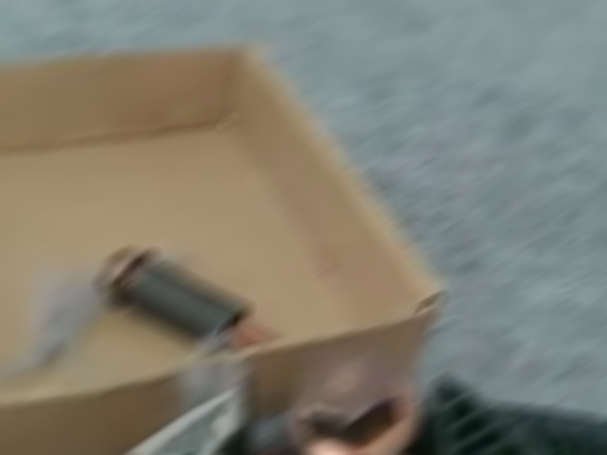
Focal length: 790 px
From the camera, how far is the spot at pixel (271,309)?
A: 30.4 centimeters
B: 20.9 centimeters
A: 30.4 centimeters
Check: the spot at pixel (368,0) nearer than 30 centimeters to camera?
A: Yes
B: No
B: No
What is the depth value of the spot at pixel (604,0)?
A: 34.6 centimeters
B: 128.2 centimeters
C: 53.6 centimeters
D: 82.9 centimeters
C: 53.6 centimeters
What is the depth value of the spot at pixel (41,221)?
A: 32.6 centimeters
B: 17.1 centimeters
A: 32.6 centimeters
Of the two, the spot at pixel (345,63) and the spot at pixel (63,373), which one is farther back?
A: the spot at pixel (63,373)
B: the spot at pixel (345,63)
B: the spot at pixel (345,63)
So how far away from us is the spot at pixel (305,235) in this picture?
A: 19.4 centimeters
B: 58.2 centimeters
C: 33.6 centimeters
C: 33.6 centimeters
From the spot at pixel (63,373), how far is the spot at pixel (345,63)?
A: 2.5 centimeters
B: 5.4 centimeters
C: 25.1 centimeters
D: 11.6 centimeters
C: 25.1 centimeters
